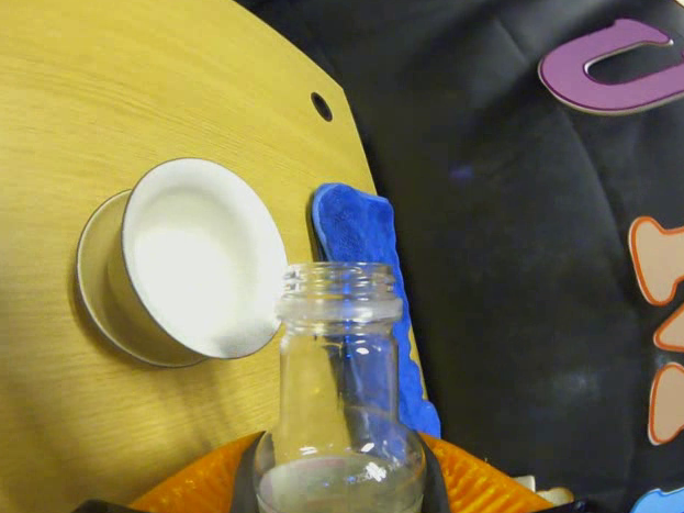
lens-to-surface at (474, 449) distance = 44.0 cm.
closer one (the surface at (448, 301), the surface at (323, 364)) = The surface at (323, 364).
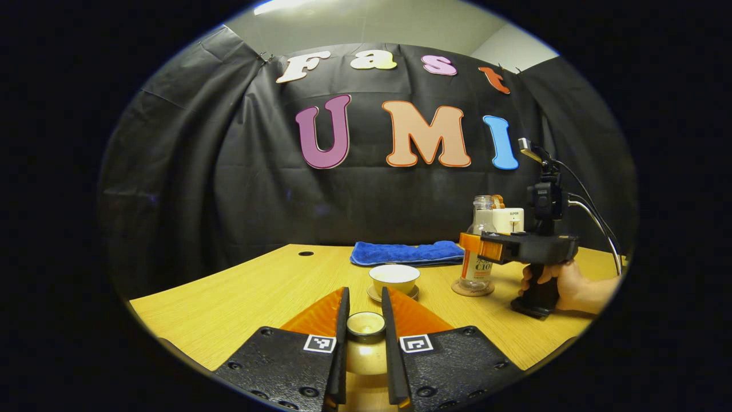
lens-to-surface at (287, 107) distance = 65.1 cm.
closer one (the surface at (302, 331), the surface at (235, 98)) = The surface at (302, 331).
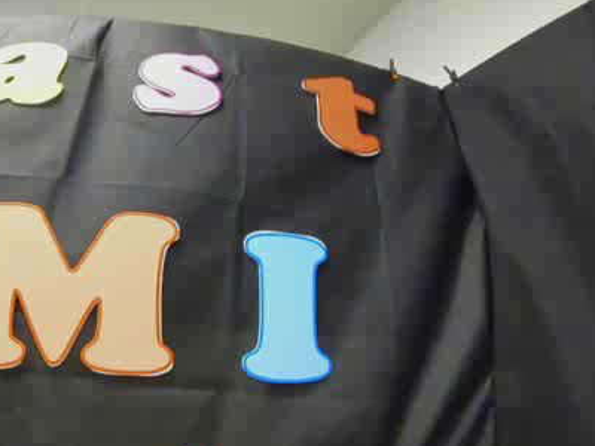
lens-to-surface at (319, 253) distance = 90.6 cm.
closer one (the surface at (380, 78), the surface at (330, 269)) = The surface at (330, 269).
